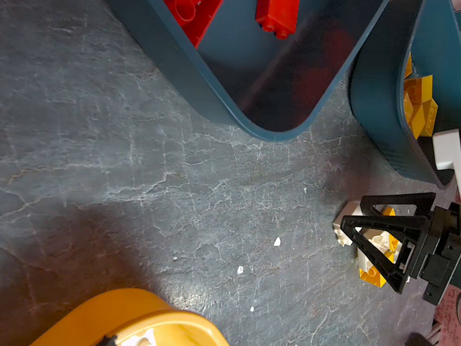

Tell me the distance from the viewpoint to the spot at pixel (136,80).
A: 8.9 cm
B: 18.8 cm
B
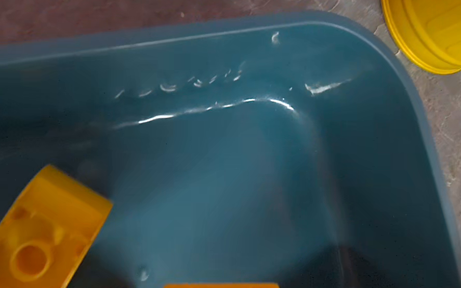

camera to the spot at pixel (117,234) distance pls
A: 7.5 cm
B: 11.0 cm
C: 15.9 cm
C
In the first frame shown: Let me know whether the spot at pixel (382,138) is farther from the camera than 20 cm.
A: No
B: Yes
B
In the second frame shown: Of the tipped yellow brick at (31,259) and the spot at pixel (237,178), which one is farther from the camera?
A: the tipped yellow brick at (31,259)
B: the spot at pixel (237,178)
B
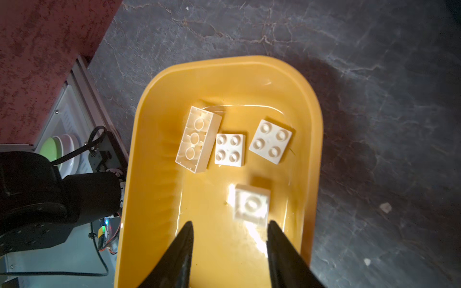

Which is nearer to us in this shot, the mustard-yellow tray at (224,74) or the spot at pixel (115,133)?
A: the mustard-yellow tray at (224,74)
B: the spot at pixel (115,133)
A
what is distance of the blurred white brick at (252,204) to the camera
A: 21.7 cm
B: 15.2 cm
B
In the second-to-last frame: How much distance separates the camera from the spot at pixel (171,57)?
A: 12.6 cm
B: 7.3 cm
A
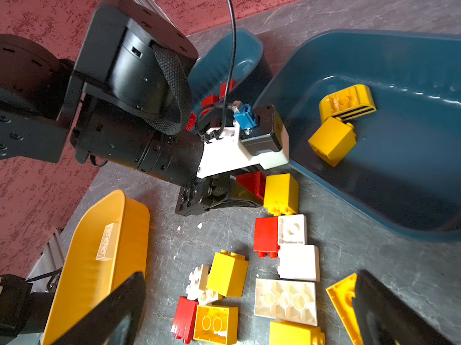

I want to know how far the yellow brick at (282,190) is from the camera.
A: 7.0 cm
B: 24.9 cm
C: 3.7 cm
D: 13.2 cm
B
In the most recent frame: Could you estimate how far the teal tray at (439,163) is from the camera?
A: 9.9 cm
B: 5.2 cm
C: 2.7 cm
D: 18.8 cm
D
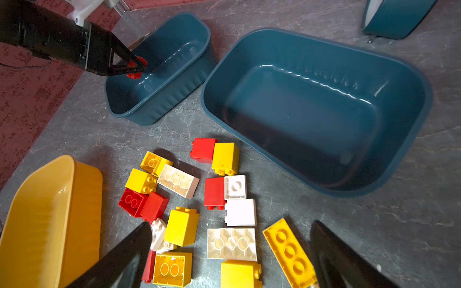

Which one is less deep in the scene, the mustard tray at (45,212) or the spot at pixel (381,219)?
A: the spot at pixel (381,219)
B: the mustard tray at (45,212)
A
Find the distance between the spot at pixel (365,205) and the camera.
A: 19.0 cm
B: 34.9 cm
A
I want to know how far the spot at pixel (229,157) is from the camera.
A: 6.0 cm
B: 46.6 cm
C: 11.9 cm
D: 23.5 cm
D
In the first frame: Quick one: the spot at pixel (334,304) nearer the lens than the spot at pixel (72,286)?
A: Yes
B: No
B
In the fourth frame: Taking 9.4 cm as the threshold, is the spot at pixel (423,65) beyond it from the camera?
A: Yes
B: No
A
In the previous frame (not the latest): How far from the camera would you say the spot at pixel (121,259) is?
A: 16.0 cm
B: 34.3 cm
B
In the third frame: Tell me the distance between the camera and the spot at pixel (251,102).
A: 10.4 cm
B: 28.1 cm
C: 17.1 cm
C
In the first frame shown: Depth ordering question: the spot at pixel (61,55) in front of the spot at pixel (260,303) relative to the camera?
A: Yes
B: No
A
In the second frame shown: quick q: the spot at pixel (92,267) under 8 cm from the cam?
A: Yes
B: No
B
